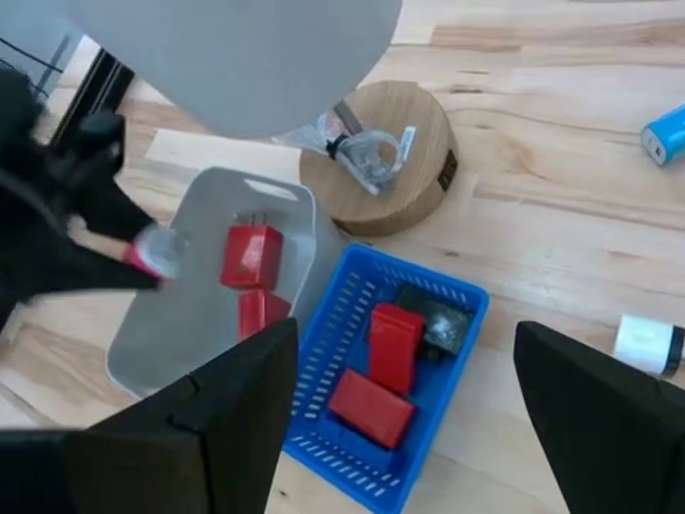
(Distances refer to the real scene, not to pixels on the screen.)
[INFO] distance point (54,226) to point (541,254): 32.6 cm
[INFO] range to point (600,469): 7.2 cm
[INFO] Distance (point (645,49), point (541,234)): 17.6 cm
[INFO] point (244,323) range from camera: 38.3 cm
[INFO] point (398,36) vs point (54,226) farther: Point (398,36)
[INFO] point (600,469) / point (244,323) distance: 33.4 cm
